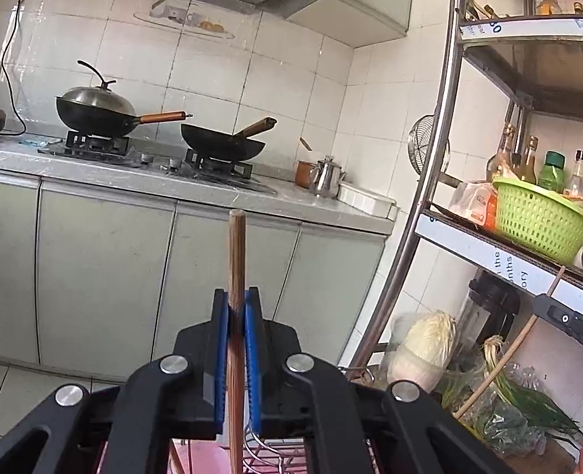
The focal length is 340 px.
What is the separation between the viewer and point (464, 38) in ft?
1.760

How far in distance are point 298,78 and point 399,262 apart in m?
1.182

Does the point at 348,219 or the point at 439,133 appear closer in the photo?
the point at 439,133

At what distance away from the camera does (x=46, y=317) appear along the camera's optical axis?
2.755 ft

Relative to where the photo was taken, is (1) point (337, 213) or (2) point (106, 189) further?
(1) point (337, 213)

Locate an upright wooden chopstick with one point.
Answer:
[236,248]

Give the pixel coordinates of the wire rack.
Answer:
(276,468)

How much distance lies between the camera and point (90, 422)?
5.9 centimetres

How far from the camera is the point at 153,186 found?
85.5cm

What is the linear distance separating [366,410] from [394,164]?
1.322 m

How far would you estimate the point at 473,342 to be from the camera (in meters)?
0.691

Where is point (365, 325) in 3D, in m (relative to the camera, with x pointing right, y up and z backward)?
(0.306, -0.355, -1.324)

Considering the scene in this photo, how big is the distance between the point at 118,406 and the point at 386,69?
5.210 feet

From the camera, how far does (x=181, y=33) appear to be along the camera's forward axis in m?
1.222

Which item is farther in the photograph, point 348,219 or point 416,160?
point 348,219

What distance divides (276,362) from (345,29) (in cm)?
162.6

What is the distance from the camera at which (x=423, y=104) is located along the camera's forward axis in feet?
3.810

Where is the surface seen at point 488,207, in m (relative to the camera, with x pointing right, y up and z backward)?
(0.367, 0.047, -0.549)

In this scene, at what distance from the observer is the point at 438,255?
1057 mm
